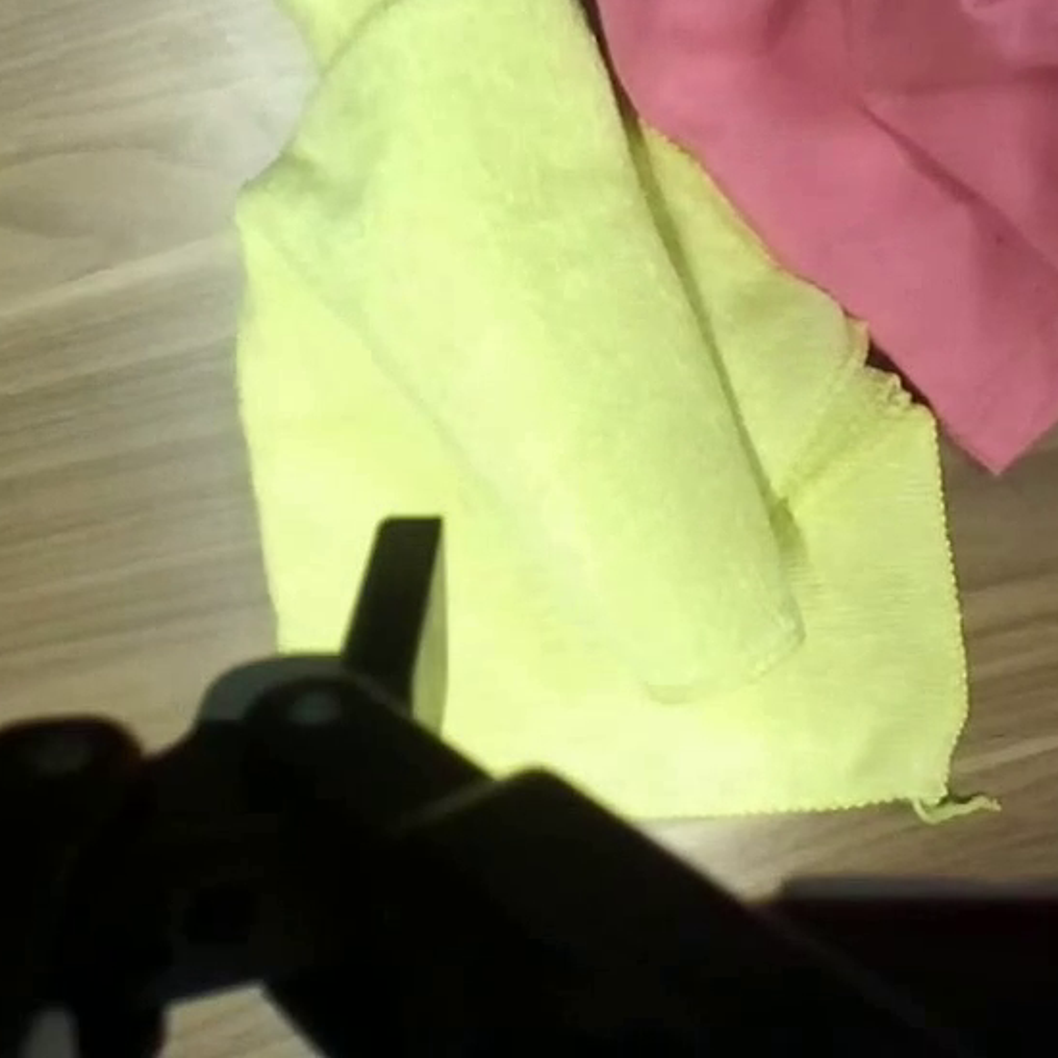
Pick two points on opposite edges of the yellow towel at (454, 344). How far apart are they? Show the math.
Physical span ≈ 13.9 cm
Edge pixels: (239, 356), (850, 323)
Span in pixels = √((850 - 239)² + (356 - 323)²) = 612 px
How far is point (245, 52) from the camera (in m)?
0.323
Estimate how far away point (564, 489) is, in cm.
29.0
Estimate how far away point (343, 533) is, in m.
0.329
